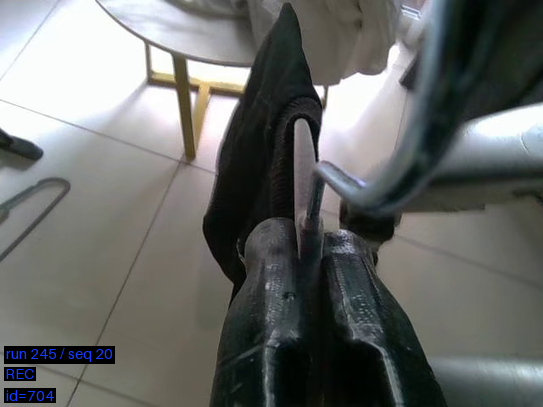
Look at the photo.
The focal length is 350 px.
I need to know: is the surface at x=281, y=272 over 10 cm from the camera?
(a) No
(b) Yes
(a)
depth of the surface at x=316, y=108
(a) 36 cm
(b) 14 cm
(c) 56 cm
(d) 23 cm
(b)
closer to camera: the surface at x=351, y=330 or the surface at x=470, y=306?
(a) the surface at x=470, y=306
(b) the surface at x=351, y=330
(b)
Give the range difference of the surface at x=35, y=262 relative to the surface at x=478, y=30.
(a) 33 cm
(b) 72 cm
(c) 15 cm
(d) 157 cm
(b)
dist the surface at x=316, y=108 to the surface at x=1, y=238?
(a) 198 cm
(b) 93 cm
(b)
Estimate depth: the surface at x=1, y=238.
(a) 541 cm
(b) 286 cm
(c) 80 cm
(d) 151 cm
(c)
